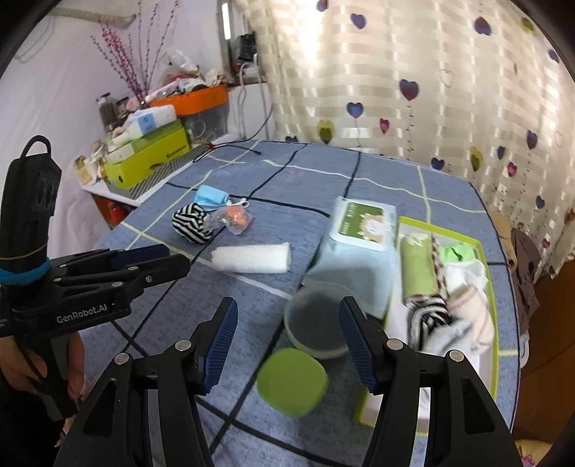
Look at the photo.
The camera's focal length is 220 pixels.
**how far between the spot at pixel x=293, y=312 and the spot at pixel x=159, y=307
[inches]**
Estimated: 7.5 inches.

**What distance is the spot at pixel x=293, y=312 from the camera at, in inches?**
7.4 inches from the camera.

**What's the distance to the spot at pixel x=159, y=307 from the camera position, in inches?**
The camera is 10.0 inches from the spot at pixel x=159, y=307.

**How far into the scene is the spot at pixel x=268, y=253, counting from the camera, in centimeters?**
27.8 centimeters or so.

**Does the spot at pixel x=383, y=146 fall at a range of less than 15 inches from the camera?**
No.

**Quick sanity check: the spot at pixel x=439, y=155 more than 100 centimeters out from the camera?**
No.

